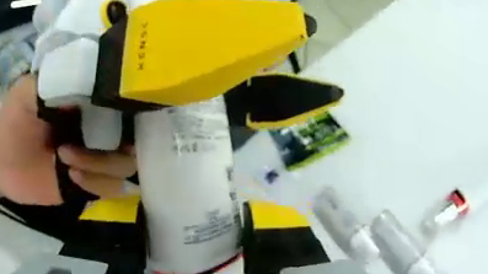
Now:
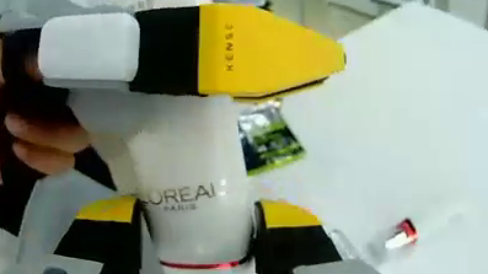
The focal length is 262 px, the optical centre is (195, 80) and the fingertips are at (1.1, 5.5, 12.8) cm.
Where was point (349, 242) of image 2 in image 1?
[398, 222]
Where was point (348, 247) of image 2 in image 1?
[397, 227]
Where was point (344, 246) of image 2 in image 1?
[394, 227]
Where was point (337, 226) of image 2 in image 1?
[387, 206]
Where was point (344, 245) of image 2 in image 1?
[394, 225]
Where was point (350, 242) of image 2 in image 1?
[399, 222]
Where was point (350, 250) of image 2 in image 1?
[400, 229]
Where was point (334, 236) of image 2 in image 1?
[383, 218]
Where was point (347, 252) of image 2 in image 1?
[397, 232]
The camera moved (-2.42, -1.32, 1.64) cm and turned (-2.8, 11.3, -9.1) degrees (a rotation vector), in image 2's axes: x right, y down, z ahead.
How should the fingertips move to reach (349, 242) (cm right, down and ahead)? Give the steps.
Match in image 1: (398, 222)
Lens distortion: too large to triangulate
Depth ≈ 24.2 cm
Right of the camera ≈ 19.7 cm
Down from the camera ≈ 20.7 cm
From the fingertips = (right, down, depth) - fingertips = (19.7, 20.7, 24.2) - (1.1, 5.5, 12.8) = (18.6, 15.2, 11.4) cm
Would the fingertips close on that exact spot? no
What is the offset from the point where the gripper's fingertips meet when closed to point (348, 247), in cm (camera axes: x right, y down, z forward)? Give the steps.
Match in image 1: (397, 227)
Lens distortion: too large to triangulate
Depth ≈ 22.3 cm
Right of the camera ≈ 18.2 cm
Down from the camera ≈ 19.8 cm
From the fingertips = (right, down, depth) - fingertips = (18.2, 19.8, 22.3) - (1.1, 5.5, 12.8) = (17.1, 14.3, 9.5) cm
Would the fingertips close on that exact spot? no
